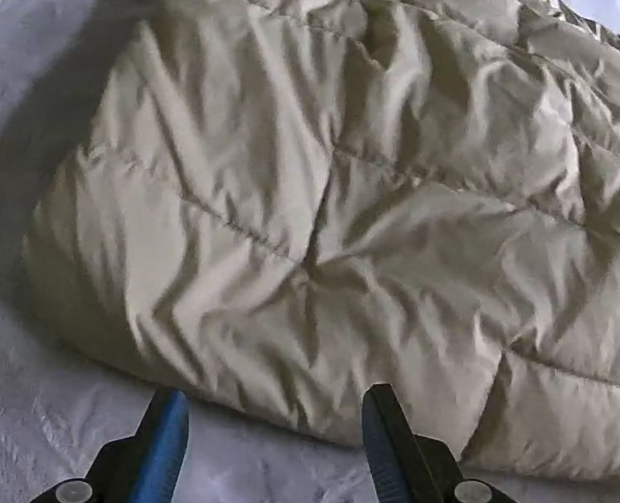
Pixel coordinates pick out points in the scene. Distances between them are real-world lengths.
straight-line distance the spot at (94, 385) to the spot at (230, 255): 8.2 cm
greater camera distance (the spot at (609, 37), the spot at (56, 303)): The spot at (609, 37)
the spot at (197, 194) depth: 18.5 cm
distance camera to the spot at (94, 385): 19.1 cm
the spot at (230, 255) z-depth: 18.2 cm
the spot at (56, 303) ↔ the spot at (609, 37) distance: 42.9 cm
